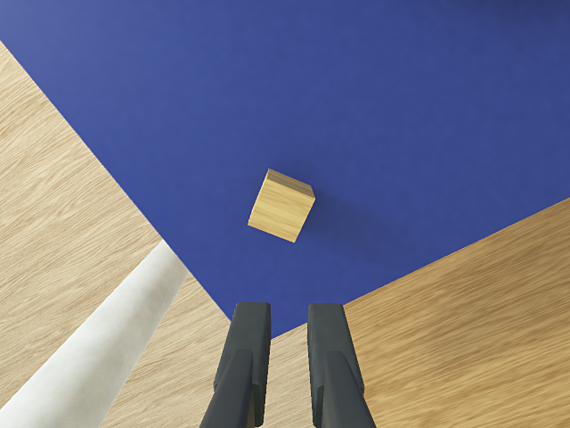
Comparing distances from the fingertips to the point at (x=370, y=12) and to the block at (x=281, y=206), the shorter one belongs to the block at (x=281, y=206).
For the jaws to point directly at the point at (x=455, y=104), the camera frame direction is up.
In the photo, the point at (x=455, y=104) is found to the right of the gripper.
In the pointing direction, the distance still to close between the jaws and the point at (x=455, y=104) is 4.3 inches.
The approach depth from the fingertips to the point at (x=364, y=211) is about 4.3 inches.
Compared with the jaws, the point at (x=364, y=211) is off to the right.
